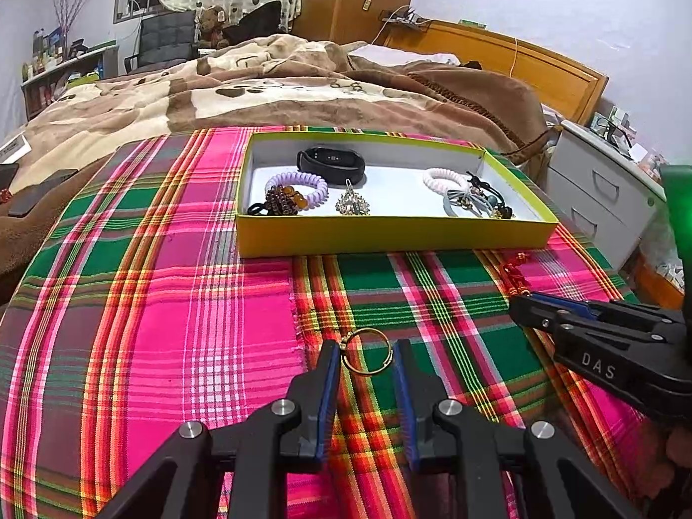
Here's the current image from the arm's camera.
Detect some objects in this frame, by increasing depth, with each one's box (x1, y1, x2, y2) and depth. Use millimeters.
yellow box: [235, 131, 557, 258]; 202 mm
brown beaded bracelet: [248, 185, 307, 216]; 213 mm
purple coil hair tie: [265, 171, 328, 209]; 244 mm
gray hair tie: [443, 189, 492, 217]; 295 mm
black smart band: [297, 146, 365, 186]; 303 mm
white coil hair tie: [423, 168, 470, 195]; 325 mm
gray drawer cabinet: [544, 121, 665, 270]; 684 mm

